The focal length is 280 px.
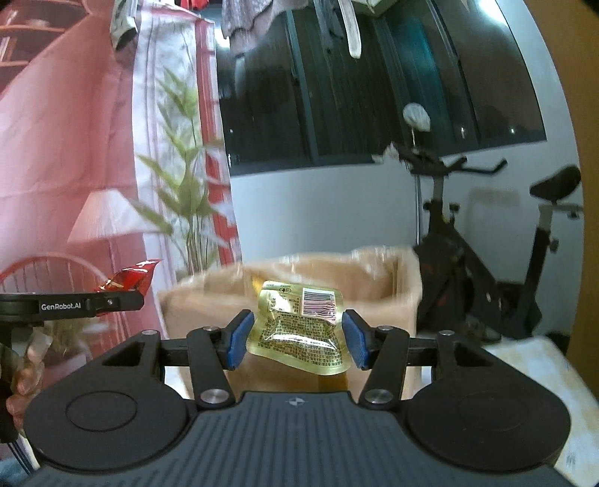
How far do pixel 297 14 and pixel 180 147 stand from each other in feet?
4.806

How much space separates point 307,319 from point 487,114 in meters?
1.617

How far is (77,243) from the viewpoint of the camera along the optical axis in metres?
0.499

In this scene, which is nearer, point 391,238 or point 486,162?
point 486,162

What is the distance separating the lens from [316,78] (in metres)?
1.533

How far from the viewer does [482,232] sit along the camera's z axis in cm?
122.2

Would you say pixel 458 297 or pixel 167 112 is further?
pixel 458 297

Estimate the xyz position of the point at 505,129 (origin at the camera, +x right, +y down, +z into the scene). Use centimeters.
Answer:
(106.4, -59.3, 102.3)

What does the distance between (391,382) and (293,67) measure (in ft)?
5.861

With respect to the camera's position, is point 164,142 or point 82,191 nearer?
point 82,191

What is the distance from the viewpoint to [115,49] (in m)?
0.518

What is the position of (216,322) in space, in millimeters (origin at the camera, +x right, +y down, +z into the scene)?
(-80, 77, 268)

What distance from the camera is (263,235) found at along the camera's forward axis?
1.307m

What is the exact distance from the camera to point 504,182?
3.394ft

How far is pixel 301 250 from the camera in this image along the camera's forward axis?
4.543 ft

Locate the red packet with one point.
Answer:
(129, 279)

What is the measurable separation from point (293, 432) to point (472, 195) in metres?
1.546

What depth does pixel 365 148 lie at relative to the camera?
165.1 centimetres

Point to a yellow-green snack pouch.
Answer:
(299, 330)

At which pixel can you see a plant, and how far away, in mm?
(187, 209), 805 mm
